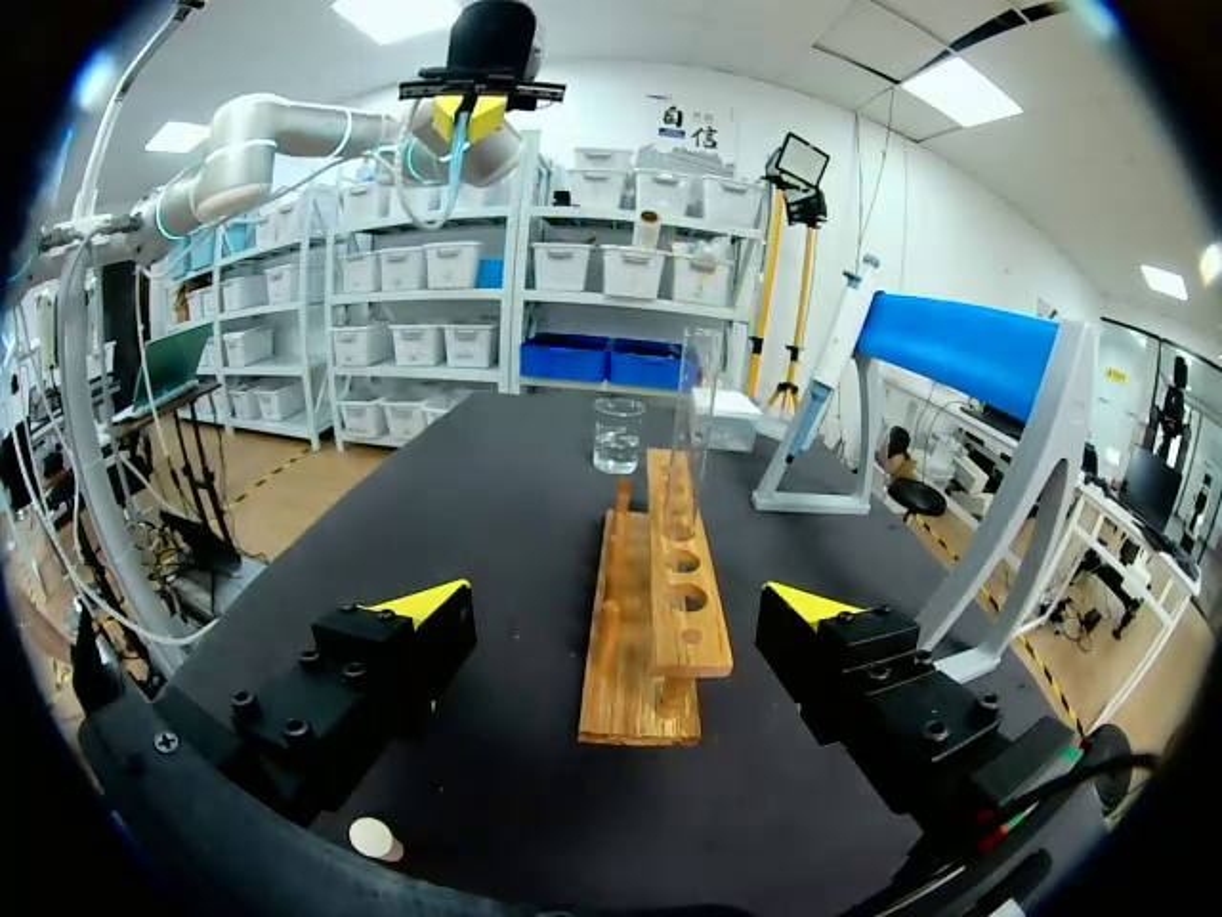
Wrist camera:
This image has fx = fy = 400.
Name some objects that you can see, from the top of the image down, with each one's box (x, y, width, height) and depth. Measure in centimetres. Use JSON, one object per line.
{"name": "white storage bin", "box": [573, 147, 59, 25], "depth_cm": 160.4}
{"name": "white storage bin", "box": [569, 168, 61, 42], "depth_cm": 166.8}
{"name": "white storage bin", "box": [636, 170, 59, 50], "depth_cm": 162.7}
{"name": "white storage bin", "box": [699, 176, 65, 51], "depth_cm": 159.4}
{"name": "white storage bin", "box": [340, 181, 50, 48], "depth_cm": 158.6}
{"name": "white storage bin", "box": [424, 241, 57, 47], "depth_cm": 169.7}
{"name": "white storage bin", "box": [533, 243, 59, 49], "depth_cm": 175.8}
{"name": "white storage bin", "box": [601, 246, 65, 54], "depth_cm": 167.2}
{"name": "white storage bin", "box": [378, 246, 48, 46], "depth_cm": 174.7}
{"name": "white storage bin", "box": [340, 252, 40, 42], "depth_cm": 176.4}
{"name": "white storage bin", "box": [670, 254, 63, 54], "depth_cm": 173.2}
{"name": "white storage bin", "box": [445, 323, 53, 46], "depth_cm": 193.2}
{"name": "white storage bin", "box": [332, 323, 59, 46], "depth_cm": 189.7}
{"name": "white storage bin", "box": [390, 325, 55, 42], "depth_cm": 190.0}
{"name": "blue plastic bin", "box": [521, 332, 90, 50], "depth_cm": 183.5}
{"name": "blue plastic bin", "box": [609, 338, 73, 52], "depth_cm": 183.6}
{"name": "white storage bin", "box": [256, 380, 50, 40], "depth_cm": 207.9}

